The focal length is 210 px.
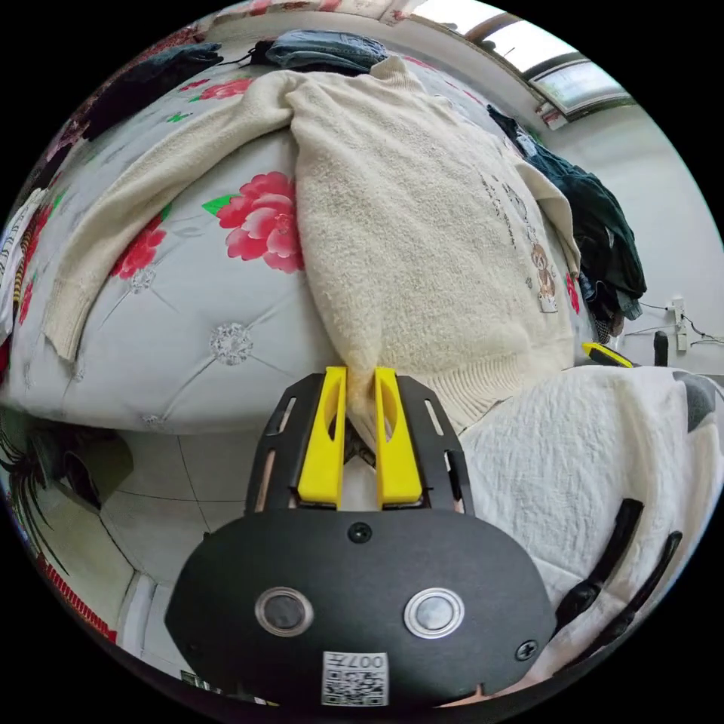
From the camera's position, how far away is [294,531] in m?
0.045

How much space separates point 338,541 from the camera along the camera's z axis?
4.4 centimetres

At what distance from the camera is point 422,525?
0.048m

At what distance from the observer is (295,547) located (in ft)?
0.135

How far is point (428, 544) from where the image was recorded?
0.043 meters

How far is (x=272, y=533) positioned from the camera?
0.043 meters

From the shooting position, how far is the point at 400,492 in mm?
62
